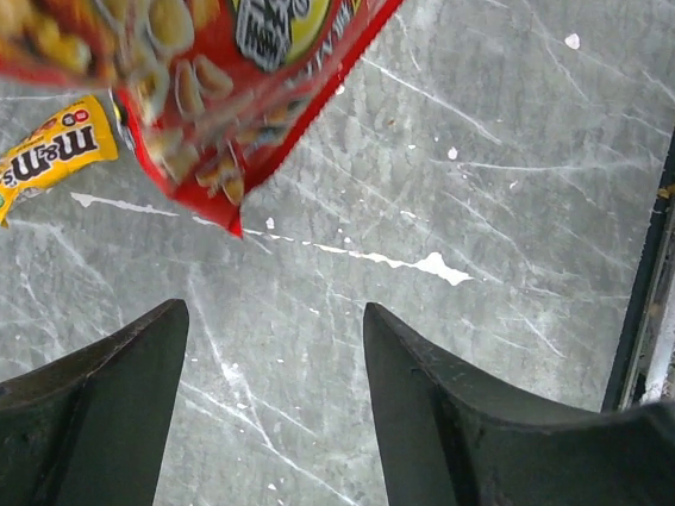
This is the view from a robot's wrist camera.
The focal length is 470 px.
If I'm looking through this camera, how far away is the yellow candy pack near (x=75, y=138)?
a) 24.1 cm
b) 36.7 cm
c) 55.9 cm
Answer:
b
How far does the yellow candy pack sit to either side of the jaws?
a) right: 17.6 cm
b) left: 17.6 cm
Answer:
b
